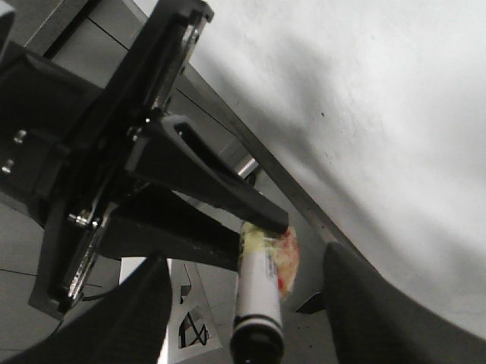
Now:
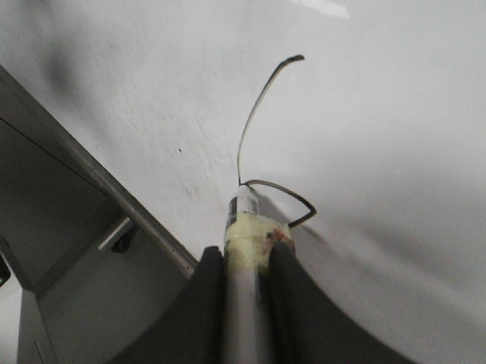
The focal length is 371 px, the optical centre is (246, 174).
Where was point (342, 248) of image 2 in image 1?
out of view
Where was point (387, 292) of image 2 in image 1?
out of view
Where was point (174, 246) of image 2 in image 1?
[309, 205]
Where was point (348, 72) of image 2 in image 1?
out of view
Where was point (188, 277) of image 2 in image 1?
[323, 236]
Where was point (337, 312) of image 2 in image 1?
on the gripper
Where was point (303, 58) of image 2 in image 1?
out of view
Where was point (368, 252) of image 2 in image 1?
out of view
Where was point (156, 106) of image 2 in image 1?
[300, 68]
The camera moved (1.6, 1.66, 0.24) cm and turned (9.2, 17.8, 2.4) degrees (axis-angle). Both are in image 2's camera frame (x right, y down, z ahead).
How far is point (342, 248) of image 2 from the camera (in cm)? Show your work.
Match in image 1: out of view, so can't triangulate
Depth ≈ 17.4 cm
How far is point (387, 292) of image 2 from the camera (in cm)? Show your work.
Match in image 1: out of view, so can't triangulate
Depth ≈ 16.3 cm
